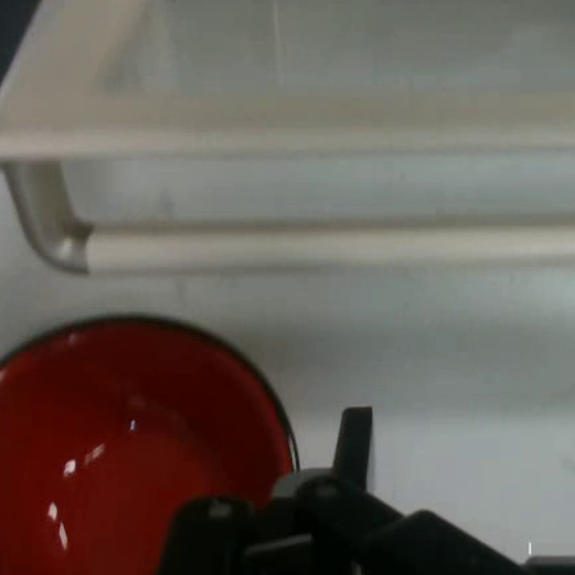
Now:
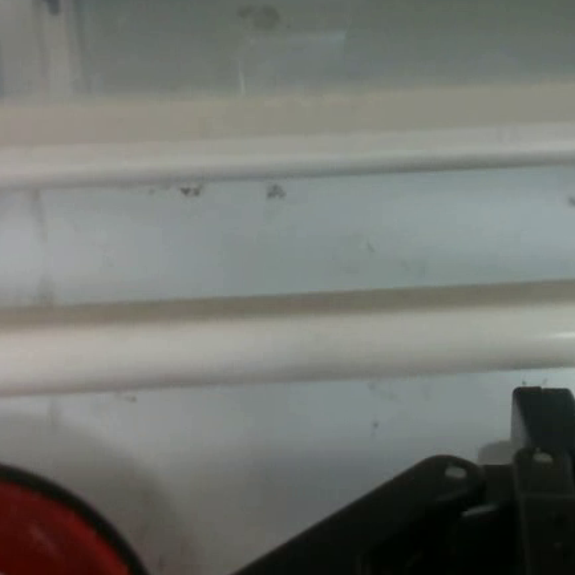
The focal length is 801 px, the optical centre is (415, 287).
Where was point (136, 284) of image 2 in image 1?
[232, 193]
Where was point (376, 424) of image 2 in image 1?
[407, 298]
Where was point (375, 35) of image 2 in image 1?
out of view
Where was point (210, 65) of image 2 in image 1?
[279, 20]
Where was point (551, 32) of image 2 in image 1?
[546, 1]
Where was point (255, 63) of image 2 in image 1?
[314, 19]
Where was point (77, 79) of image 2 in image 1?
[176, 28]
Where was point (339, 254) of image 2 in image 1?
[380, 175]
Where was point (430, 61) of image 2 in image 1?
[451, 22]
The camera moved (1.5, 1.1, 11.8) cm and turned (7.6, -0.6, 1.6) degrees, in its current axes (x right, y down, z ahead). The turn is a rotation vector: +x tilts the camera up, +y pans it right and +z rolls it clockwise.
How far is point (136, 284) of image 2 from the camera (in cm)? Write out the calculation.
In image 1: (232, 193)
Lens distortion: small
Corrected for the turn = (232, 193) rotated by (-7.6, 0.6, -1.6) degrees = (241, 305)
Shift in x = 241 − 136 = 105 px
Pixels from centre = 241 − 415 = -174 px
Depth = (focal length × move right − pixels from centre × move ahead) ÷ shift = (801 × 1.5 − (-174) × 11.8) ÷ 105 = (1201.5 − (-2053.2)) ÷ 105 = 3254.7 ÷ 105 = 31.0 cm
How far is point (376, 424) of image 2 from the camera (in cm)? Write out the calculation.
In image 1: (407, 298)
Lens distortion: small
Corrected for the turn = (407, 298) rotated by (-7.6, 0.6, -1.6) degrees = (417, 405)
Shift in x = 417 − 376 = 41 px
Pixels from centre = 417 − 415 = 2 px
Depth = (focal length × move right − pixels from centre × move ahead) ÷ shift = (801 × 1.5 − 2 × 11.8) ÷ 41 = (1201.5 − 23.6) ÷ 41 = 1177.9 ÷ 41 = 28.7 cm
